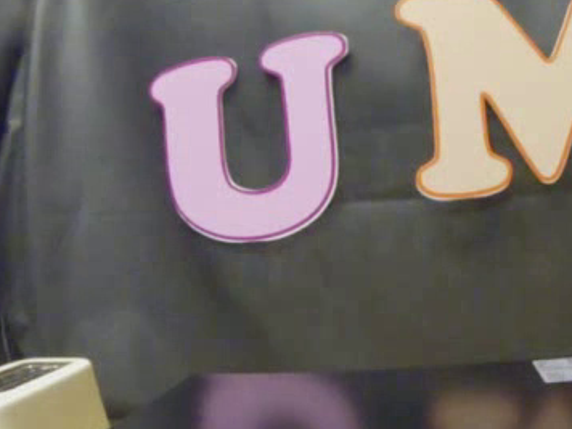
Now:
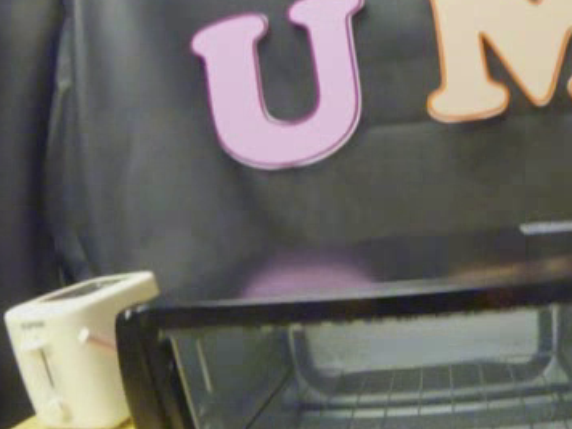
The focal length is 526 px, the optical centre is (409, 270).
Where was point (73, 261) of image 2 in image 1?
[15, 325]
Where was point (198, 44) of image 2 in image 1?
[158, 89]
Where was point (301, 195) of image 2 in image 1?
[264, 276]
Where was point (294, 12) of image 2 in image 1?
[268, 57]
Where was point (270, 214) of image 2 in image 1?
[229, 294]
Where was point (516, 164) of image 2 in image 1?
[515, 251]
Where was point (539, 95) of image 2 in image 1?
[546, 171]
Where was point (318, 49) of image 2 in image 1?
[292, 103]
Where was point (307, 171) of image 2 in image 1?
[273, 248]
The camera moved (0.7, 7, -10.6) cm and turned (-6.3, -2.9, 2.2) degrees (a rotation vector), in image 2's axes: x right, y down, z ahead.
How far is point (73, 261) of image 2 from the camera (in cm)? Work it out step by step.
Same point in image 1: (15, 325)
Lens distortion: too large to triangulate
Depth ≈ 84.8 cm
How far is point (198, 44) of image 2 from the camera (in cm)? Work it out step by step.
Same point in image 1: (158, 89)
Lens distortion: too large to triangulate
Depth ≈ 74.7 cm
